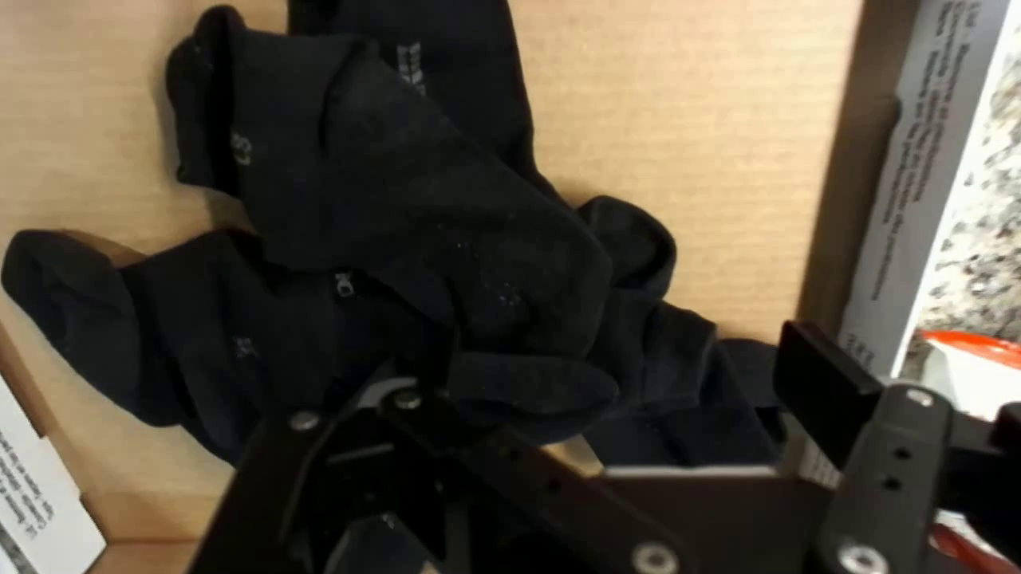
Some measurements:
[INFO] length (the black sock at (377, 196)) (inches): 6.7
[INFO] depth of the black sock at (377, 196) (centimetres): 20.6
